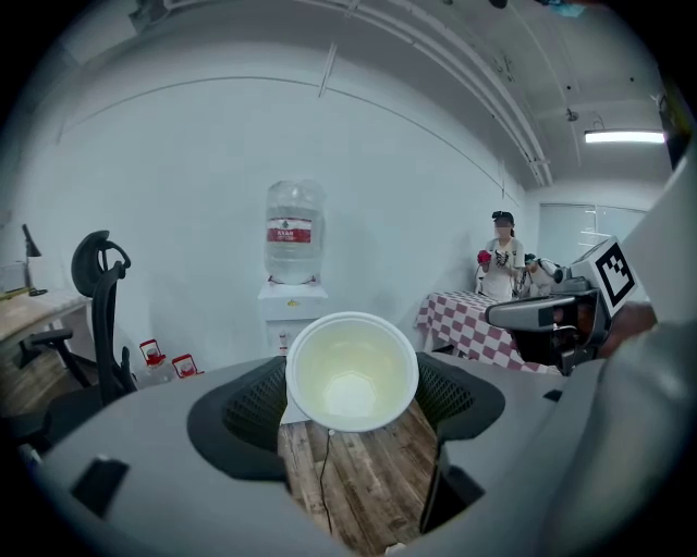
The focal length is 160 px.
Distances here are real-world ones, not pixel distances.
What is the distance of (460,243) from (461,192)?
48.2 centimetres

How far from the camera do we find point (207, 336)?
28.78 inches

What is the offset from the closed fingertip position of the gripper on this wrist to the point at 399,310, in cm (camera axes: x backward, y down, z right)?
(-110.7, 19.8, 37.1)

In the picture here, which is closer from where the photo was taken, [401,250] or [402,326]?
[401,250]

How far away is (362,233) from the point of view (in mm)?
976

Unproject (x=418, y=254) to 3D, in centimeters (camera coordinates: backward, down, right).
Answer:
(-117.5, -18.0, 51.9)

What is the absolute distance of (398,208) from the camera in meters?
1.032

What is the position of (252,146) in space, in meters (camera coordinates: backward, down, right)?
(-0.633, -0.676, -0.499)

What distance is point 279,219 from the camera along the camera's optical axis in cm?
59.5

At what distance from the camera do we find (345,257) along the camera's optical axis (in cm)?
96.8

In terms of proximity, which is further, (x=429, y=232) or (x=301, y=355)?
(x=429, y=232)

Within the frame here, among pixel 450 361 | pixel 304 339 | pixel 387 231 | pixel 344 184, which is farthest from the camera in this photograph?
pixel 387 231

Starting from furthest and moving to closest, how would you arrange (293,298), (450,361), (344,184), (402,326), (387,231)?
1. (402,326)
2. (387,231)
3. (344,184)
4. (293,298)
5. (450,361)

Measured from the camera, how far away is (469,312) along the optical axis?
0.889m

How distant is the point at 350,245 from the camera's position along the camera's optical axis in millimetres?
963

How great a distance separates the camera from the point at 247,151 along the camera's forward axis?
0.633m

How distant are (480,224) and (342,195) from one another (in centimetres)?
156.2

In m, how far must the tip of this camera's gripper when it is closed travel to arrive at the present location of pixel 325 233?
0.851

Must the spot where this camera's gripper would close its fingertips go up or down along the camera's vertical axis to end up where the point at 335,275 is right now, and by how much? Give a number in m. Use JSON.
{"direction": "up", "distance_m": 0.066}

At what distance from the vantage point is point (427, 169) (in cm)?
106.1

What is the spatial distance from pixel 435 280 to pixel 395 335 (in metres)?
1.398

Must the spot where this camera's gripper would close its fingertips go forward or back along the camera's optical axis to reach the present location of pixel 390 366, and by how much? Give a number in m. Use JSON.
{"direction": "back", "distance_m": 0.027}

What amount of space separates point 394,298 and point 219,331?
114.9 centimetres

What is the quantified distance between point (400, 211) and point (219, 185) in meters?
1.071

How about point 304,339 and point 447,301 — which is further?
point 447,301

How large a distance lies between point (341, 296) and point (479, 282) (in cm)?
147.9

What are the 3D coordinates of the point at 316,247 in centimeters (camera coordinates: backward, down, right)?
(-70.6, -13.4, -14.6)
